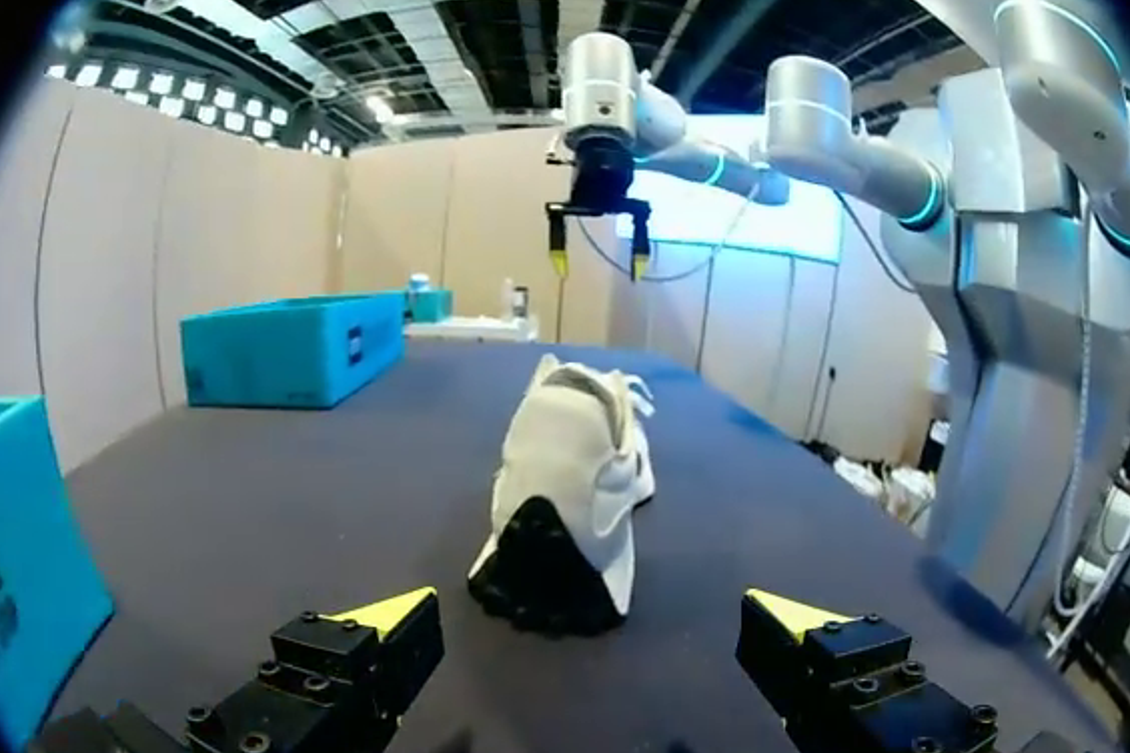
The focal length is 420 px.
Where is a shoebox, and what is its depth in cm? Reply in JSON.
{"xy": [301, 355], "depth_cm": 45.6}
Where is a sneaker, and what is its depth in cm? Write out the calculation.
Pixel: (553, 565)
Endpoints: (496, 480), (630, 516)
Apparent span = √((630 − 496)² + (516 − 480)²) = 139 px
True span ≈ 6.8 cm
Distance from the camera = focal length × true span ÷ apparent span = 420 × 6.8 ÷ 139 = 20.5 cm
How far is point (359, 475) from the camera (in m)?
0.339
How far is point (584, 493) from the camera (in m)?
0.186
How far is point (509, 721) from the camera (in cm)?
15.0
